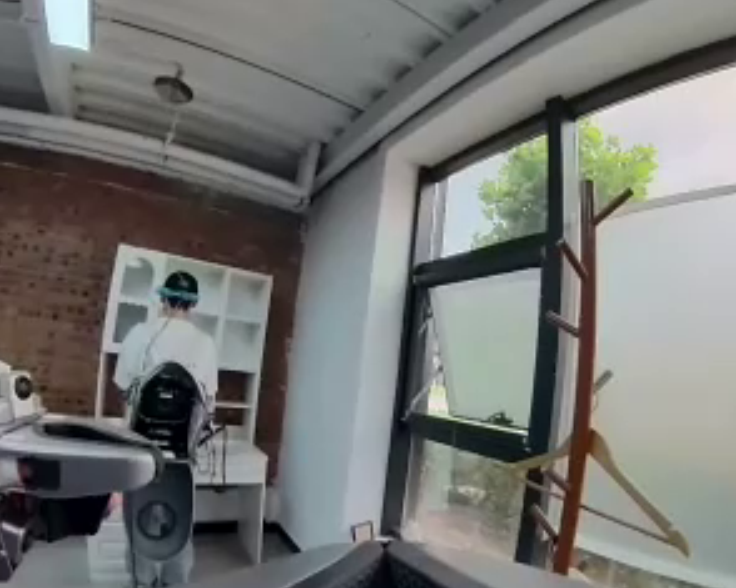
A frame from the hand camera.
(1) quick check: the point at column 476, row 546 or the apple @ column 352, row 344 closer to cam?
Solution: I don't see an apple.
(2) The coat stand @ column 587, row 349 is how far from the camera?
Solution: 0.62 metres.
